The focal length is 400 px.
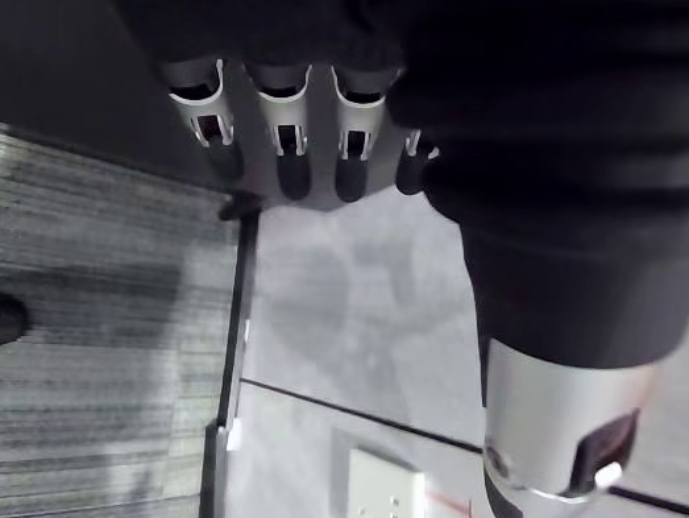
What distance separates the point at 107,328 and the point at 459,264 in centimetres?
47.9

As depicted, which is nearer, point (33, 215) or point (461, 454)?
point (461, 454)

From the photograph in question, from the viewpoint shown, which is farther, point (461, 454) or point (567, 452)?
point (461, 454)

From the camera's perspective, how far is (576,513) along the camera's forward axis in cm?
8.7

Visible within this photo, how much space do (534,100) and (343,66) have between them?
44 mm

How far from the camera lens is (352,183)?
0.588ft

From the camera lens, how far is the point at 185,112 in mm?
141

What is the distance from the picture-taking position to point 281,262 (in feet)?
2.041

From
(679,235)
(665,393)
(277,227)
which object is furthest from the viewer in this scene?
(277,227)

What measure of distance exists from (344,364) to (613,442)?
0.370 metres

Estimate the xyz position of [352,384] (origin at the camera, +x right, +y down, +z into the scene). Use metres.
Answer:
(0.008, 0.130, 0.415)

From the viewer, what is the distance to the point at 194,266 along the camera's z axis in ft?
2.025

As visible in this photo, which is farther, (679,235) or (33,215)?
(33,215)

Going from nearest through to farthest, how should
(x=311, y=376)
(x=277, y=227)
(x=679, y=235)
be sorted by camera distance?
(x=679, y=235), (x=311, y=376), (x=277, y=227)

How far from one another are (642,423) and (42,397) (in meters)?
0.616

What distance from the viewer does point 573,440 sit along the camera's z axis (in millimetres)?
73

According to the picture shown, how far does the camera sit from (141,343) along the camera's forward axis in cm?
57.0

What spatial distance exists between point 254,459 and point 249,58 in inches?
23.51

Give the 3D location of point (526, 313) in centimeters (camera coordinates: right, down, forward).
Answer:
(3.1, 0.9, 6.6)

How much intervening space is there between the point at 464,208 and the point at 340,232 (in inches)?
16.85

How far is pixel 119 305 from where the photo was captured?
0.562 m

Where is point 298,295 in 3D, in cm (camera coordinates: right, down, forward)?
(-6.4, 5.1, 55.6)

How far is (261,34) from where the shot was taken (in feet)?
0.237
